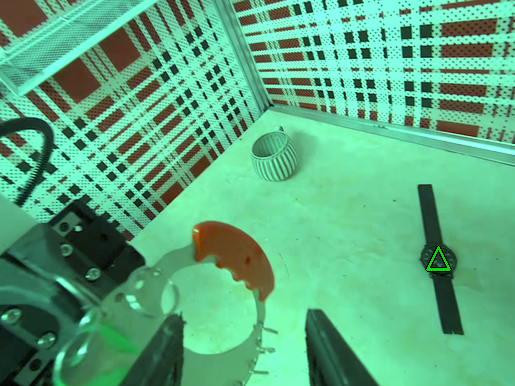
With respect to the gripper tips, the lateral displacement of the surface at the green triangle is 26.7 cm right.
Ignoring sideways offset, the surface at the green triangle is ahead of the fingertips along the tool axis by 22.0 cm.
